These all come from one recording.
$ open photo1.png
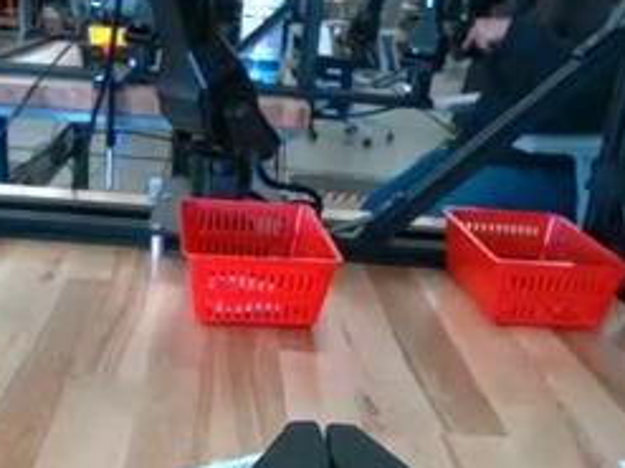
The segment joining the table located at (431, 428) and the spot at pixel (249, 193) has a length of 32.9 centimetres.
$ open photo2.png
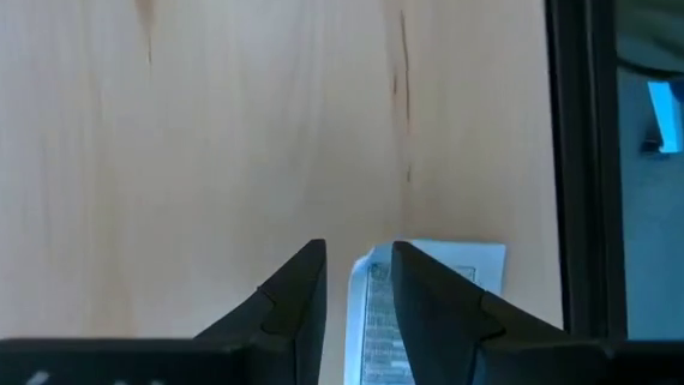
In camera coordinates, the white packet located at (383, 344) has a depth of 12.1 centimetres.
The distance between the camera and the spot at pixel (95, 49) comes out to 11.0 centimetres.
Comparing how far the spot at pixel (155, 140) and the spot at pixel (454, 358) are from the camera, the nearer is the spot at pixel (454, 358).
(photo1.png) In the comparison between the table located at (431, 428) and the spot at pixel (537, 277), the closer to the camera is the table located at (431, 428).
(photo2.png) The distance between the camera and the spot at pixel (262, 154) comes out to 11.5 centimetres.
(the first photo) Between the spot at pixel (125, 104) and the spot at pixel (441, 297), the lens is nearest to the spot at pixel (441, 297).
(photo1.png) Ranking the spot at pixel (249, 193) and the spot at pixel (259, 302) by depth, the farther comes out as the spot at pixel (249, 193).
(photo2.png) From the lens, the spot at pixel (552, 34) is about 12.1 centimetres away.
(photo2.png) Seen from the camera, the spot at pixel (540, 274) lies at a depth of 12.7 centimetres.
